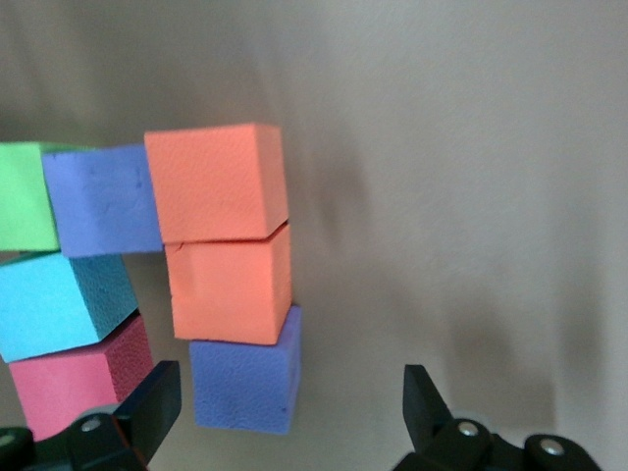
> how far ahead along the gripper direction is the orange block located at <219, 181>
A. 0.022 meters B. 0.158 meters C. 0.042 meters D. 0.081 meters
C. 0.042 meters
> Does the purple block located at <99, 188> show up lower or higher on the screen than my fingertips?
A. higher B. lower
A. higher
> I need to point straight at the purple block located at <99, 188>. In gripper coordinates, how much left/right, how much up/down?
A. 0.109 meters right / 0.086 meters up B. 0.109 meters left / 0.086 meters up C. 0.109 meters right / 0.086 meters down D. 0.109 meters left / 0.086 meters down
B. 0.109 meters left / 0.086 meters up
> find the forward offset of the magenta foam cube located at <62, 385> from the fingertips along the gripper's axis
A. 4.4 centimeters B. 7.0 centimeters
B. 7.0 centimeters
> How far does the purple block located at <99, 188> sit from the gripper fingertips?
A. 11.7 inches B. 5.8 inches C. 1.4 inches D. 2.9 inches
B. 5.8 inches
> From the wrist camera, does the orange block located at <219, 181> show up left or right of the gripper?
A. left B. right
A. left
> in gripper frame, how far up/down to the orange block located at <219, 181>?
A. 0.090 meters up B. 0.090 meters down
A. 0.090 meters up
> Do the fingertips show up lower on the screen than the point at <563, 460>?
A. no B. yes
A. no
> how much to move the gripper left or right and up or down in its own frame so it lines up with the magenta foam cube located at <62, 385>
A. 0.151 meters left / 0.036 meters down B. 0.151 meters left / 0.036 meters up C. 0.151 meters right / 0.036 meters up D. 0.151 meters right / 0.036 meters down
A. 0.151 meters left / 0.036 meters down
